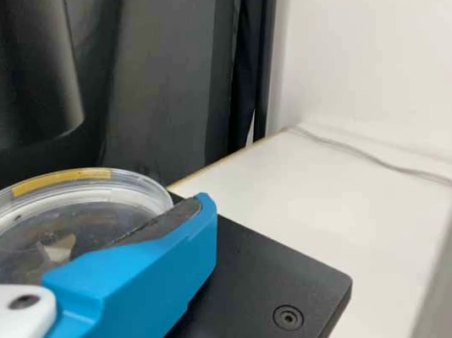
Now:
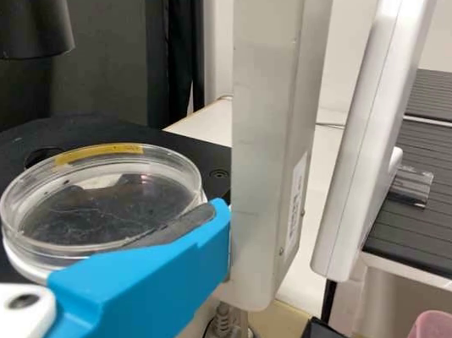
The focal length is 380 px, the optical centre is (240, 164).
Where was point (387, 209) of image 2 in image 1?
out of view
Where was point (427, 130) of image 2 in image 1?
out of view
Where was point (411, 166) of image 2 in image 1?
out of view
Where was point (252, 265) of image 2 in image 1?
out of view
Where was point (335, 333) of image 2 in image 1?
out of view
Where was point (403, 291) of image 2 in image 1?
out of view
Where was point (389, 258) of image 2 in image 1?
out of view
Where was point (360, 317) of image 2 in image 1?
out of view
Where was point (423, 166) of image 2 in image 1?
out of view
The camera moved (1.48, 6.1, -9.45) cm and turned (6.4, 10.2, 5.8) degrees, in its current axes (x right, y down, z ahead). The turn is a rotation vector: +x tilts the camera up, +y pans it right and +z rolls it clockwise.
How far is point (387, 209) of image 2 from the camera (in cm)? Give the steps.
Same point in image 1: out of view, so can't triangulate
Depth ≈ 24.7 cm
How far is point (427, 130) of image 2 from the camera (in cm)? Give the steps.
Same point in image 1: out of view, so can't triangulate
Depth ≈ 37.9 cm
